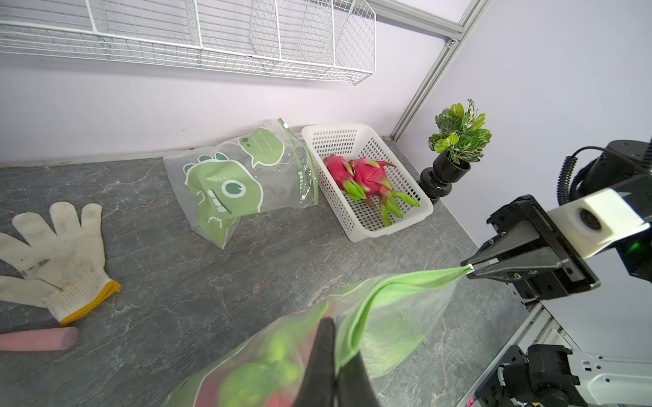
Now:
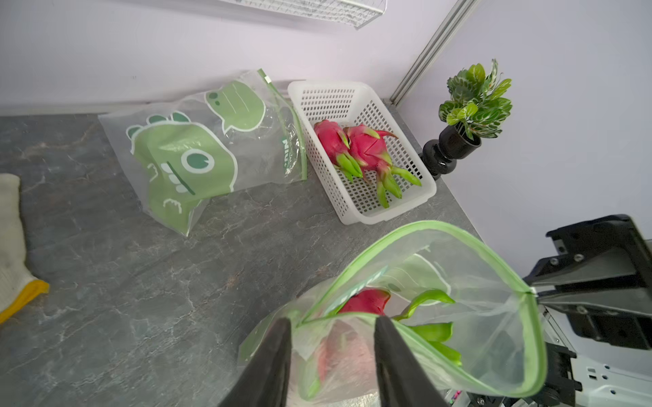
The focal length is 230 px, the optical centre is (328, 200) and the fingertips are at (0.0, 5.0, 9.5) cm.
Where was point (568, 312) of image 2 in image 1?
[510, 280]
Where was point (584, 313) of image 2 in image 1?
[520, 278]
